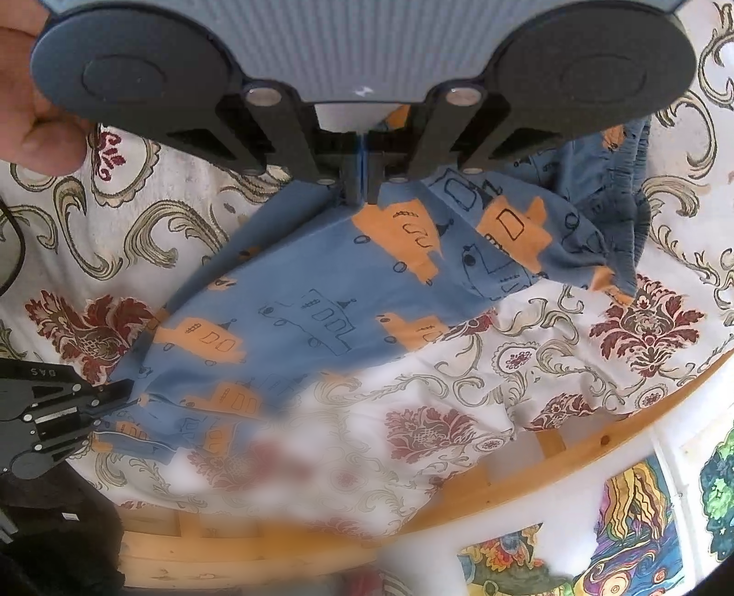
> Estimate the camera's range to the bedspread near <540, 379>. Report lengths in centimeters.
44.6
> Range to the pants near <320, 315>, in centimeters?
26.0
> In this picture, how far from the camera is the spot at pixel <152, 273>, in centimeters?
20.4
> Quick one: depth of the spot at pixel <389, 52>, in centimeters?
4.8
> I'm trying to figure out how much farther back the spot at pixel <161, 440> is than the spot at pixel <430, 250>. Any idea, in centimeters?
12.9
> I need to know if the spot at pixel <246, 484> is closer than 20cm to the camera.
no
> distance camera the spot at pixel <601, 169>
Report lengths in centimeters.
18.2
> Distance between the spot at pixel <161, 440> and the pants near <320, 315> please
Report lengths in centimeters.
30.5
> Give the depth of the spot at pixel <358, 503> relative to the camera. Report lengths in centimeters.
54.2
